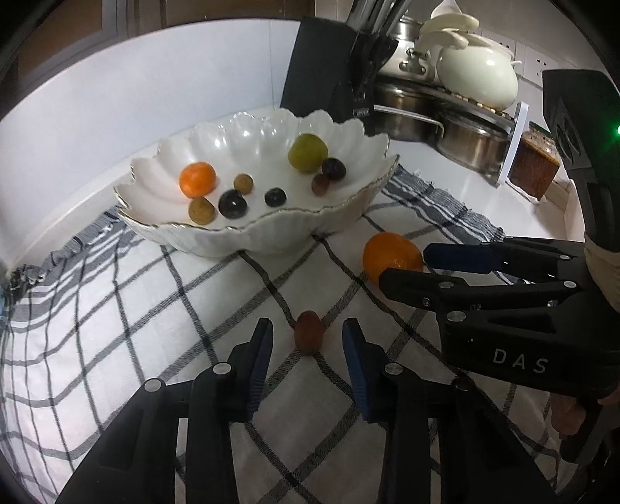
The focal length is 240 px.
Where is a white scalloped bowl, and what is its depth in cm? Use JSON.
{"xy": [271, 240], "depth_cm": 14.7}
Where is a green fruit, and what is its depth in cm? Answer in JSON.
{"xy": [307, 152], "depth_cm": 25.3}
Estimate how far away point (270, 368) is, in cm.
13.5
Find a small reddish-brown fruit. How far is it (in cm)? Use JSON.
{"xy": [308, 332], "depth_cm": 14.0}
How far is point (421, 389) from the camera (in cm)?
6.3
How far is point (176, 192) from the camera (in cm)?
24.3
